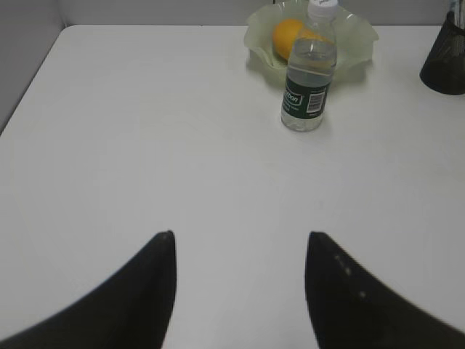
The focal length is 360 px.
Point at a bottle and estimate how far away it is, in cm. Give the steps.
Location: (312, 58)
Edge pixels: (287, 61), (334, 67)
Size in pixels = √((334 − 287)² + (67 − 61)²) = 47 px
Physical size ≈ 5.7 cm
Distance = focal length × physical size / size in pixels = 360 × 5.7 / 47 = 43.7 cm
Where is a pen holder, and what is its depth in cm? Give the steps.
Location: (443, 72)
Edge pixels: (442, 27), (442, 92)
Size in pixels = 92 − 27 = 65 px
Physical size ≈ 9.7 cm
Distance = focal length × physical size / size in pixels = 360 × 9.7 / 65 = 53.7 cm
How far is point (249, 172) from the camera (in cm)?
44.7
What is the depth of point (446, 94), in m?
0.559
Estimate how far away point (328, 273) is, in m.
0.095
